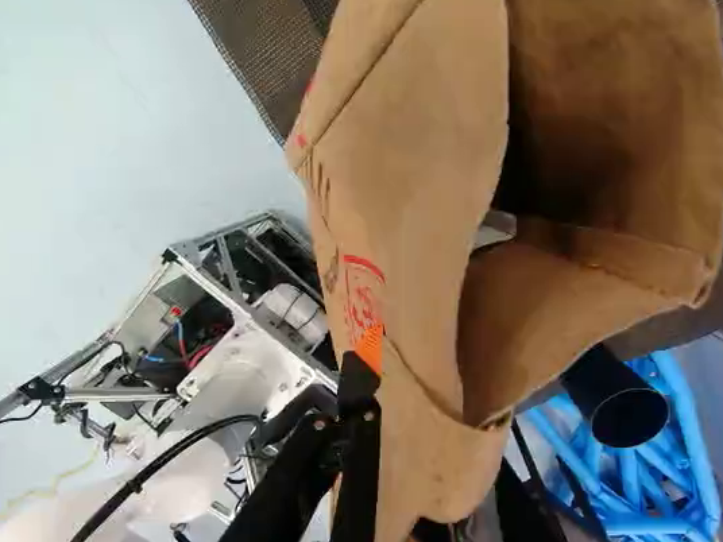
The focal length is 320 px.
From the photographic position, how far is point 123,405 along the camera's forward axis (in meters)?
0.78

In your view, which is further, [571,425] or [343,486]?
[571,425]

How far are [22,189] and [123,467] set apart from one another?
1.04 metres

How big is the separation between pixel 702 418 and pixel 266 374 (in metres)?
1.40

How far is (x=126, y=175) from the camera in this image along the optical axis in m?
1.14

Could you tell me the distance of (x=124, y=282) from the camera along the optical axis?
1.27 m

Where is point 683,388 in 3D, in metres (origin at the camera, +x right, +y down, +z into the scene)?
(1.033, 0.378, 0.915)

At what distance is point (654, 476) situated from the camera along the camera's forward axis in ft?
3.80

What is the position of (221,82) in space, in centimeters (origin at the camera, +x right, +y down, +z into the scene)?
(-41.0, -55.7, 101.9)

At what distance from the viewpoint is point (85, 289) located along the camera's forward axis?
129.3 centimetres

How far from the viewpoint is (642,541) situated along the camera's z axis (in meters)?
1.12

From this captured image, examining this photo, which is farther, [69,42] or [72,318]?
[72,318]

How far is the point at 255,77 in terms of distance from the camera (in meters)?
0.43

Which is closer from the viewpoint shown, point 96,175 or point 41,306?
point 96,175

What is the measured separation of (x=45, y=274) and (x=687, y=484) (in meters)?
2.64

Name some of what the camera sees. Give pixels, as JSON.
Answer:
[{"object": "bag", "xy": [418, 154]}]

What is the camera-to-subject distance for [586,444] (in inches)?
44.42

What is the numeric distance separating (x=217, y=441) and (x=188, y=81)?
3.368ft
